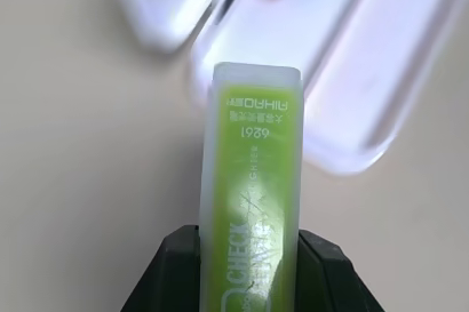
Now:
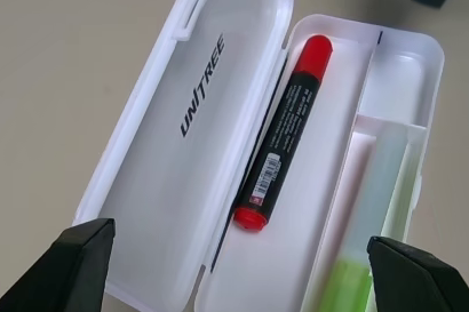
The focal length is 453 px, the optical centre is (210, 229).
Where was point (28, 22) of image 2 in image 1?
out of view
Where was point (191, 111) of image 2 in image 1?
out of view
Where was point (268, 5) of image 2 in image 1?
out of view
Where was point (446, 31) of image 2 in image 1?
out of view
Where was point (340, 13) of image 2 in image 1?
out of view
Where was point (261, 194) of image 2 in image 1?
out of view
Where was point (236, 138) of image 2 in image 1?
out of view
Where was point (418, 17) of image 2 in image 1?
out of view
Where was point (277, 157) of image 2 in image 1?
out of view
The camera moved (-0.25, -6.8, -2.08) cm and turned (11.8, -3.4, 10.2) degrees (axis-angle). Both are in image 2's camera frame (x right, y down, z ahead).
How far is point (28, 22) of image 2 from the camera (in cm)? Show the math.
Same point in image 1: out of view, so can't triangulate
Depth by eye ~ 30.7 cm
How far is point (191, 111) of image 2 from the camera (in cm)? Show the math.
Same point in image 1: out of view, so can't triangulate
Depth by eye ~ 19.3 cm
